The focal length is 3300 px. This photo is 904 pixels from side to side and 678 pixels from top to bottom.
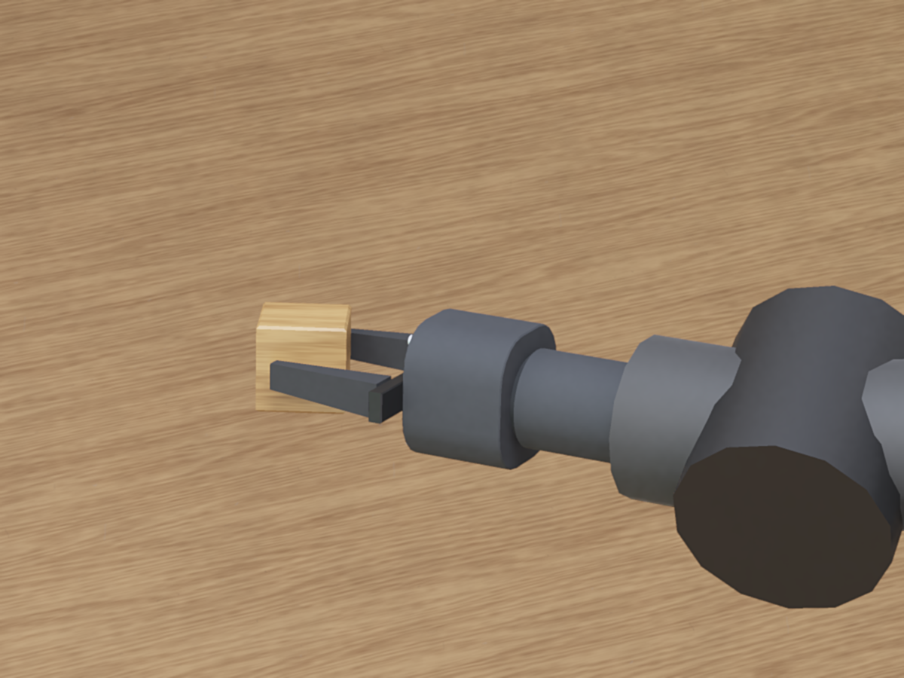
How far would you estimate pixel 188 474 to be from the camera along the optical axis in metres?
2.670

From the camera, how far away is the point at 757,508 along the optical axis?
48.27 inches

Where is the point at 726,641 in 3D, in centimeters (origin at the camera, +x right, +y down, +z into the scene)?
(21.5, 23.7, 259.0)

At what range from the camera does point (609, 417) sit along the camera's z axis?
127.5 cm

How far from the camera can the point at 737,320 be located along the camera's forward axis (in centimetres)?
285.0

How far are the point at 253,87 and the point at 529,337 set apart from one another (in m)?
1.743

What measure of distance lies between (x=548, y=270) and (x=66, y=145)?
0.446 m

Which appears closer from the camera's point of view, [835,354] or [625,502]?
[835,354]

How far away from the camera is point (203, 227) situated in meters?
2.879

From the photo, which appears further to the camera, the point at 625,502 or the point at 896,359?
the point at 625,502

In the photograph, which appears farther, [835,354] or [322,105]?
[322,105]

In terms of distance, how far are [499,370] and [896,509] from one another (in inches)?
6.64

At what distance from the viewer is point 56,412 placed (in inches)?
106.57

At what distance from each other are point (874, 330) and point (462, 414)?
0.544 feet

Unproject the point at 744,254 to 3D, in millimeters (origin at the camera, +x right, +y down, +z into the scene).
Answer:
(258, -75, 2911)

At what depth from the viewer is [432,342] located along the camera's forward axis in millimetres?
1301

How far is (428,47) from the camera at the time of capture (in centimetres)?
307.8

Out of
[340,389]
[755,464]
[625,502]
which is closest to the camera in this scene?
[755,464]

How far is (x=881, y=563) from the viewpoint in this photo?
1224 millimetres

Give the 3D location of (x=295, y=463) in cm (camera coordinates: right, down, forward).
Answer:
(-12.7, 10.2, 268.8)

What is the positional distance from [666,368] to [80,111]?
177.7 cm

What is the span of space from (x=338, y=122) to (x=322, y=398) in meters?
1.693

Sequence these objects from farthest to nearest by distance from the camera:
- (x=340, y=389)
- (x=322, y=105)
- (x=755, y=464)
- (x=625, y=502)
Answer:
(x=322, y=105), (x=625, y=502), (x=340, y=389), (x=755, y=464)
